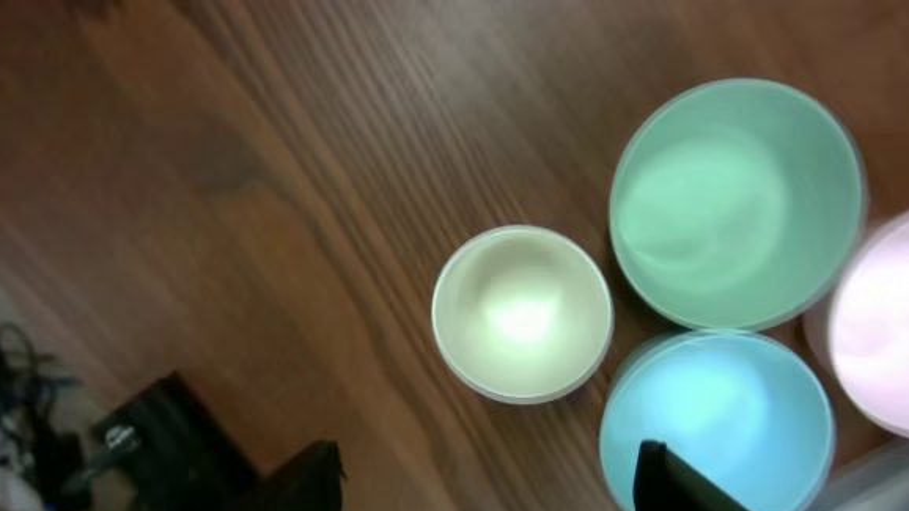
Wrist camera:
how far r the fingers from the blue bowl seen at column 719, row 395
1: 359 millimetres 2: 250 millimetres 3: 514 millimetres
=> 2
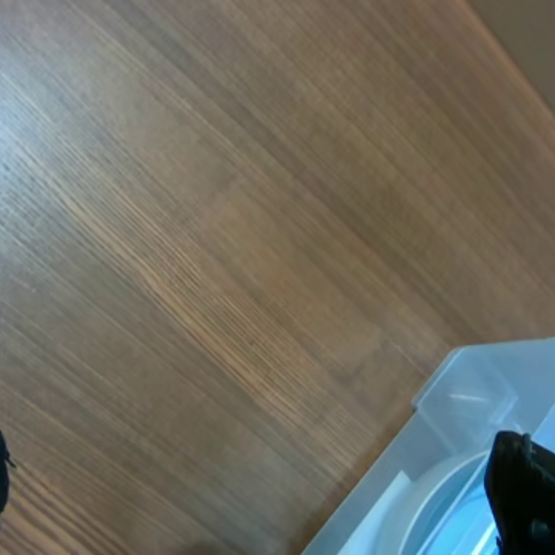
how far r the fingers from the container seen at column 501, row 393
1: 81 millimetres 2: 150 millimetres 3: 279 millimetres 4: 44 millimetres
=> 3
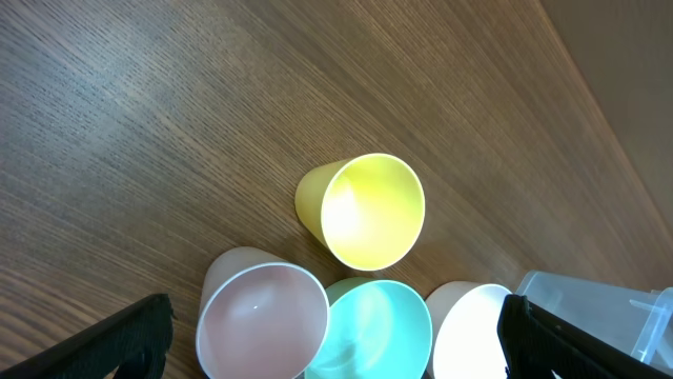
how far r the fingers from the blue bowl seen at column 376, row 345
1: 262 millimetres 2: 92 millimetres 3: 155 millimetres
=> 1
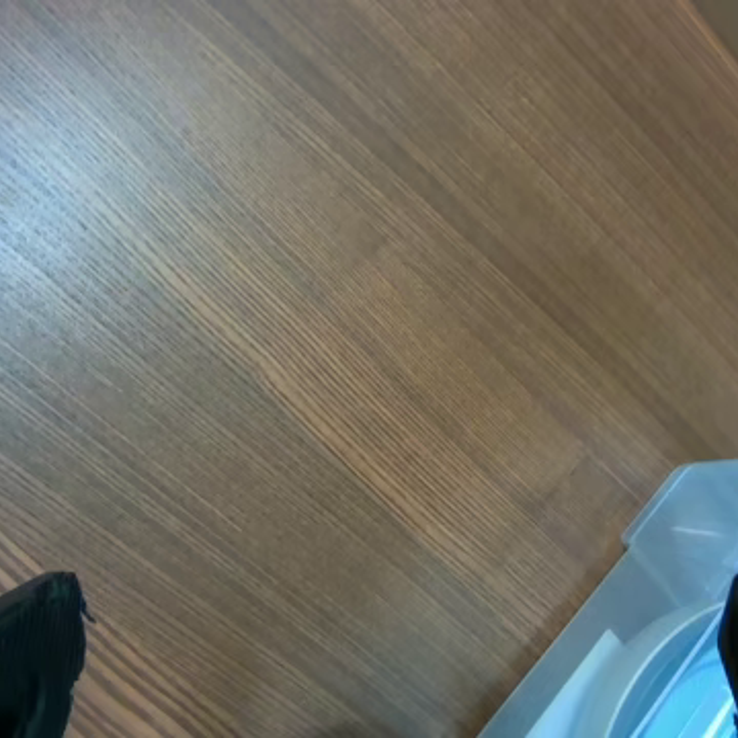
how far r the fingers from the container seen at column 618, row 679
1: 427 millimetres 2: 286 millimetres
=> 2
